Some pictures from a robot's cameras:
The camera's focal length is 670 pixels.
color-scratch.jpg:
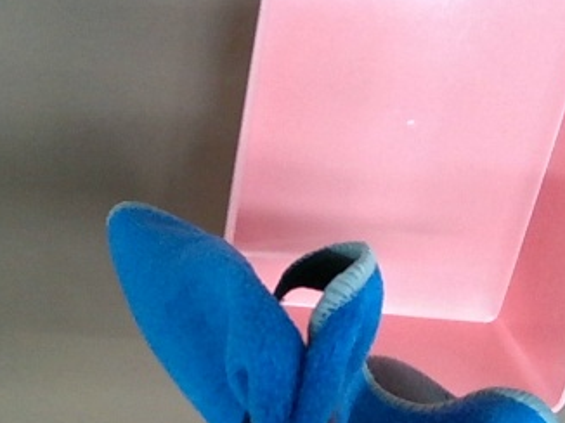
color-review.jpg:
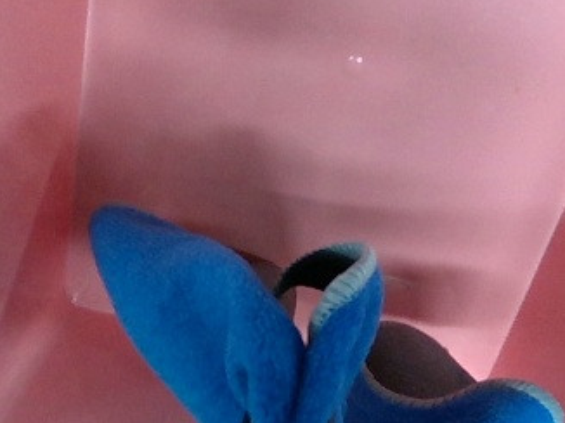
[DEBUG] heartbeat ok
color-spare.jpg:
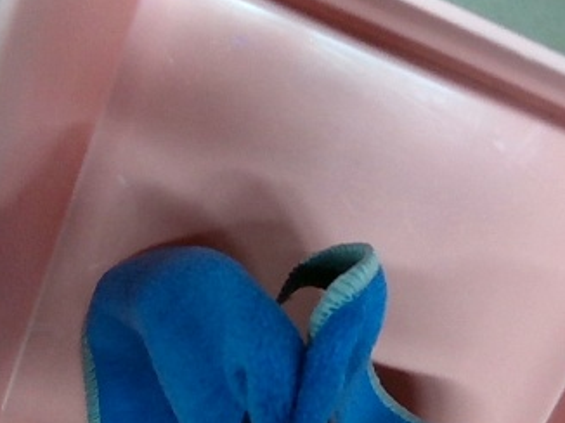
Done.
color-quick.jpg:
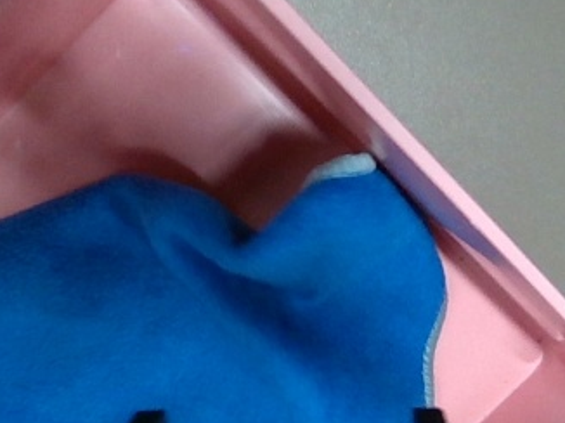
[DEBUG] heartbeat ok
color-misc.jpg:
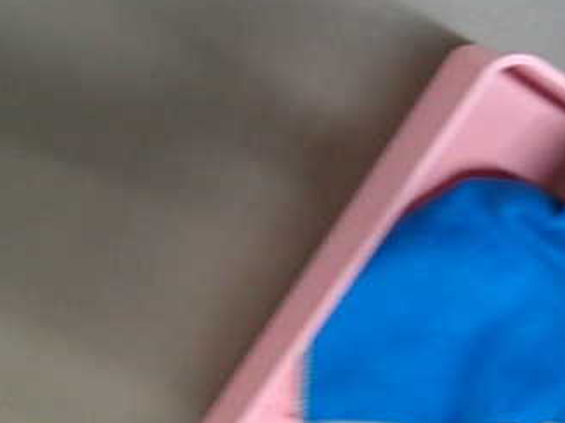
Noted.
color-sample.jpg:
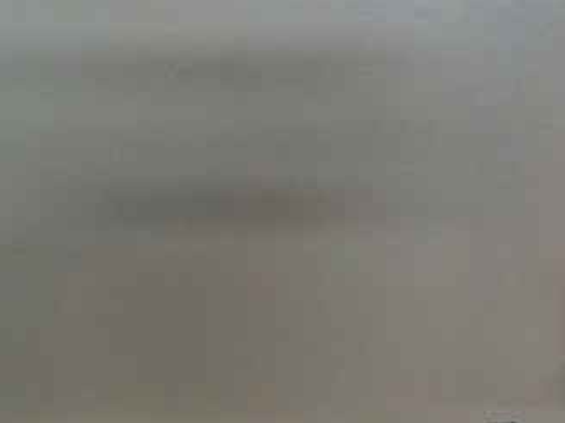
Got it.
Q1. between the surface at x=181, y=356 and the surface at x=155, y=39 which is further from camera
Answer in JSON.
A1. {"answer": "surface at x=181, y=356"}

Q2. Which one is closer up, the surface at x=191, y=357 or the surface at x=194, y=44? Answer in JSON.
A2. {"answer": "surface at x=194, y=44"}

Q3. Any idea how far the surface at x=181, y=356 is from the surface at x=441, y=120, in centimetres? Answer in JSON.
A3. {"answer_cm": 29.0}

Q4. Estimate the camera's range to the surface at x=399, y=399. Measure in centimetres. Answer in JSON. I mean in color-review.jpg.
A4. {"answer_cm": 18.4}

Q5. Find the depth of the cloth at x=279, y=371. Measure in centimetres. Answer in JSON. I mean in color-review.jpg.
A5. {"answer_cm": 13.7}

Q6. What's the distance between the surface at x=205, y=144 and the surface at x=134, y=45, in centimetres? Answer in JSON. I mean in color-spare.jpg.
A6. {"answer_cm": 4.3}

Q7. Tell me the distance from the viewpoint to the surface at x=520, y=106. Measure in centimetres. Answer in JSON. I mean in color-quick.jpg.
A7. {"answer_cm": 24.9}

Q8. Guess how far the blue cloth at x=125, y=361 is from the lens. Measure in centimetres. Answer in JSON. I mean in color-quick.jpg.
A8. {"answer_cm": 24.4}

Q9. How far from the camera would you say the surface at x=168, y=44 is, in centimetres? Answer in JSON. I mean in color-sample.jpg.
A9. {"answer_cm": 49.3}

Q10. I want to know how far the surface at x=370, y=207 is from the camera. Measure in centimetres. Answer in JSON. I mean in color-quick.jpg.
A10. {"answer_cm": 20.5}

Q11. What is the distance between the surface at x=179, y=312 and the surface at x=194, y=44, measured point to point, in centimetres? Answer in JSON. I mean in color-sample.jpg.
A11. {"answer_cm": 21.8}

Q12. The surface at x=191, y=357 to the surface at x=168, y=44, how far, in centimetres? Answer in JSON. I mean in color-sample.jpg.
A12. {"answer_cm": 25.9}

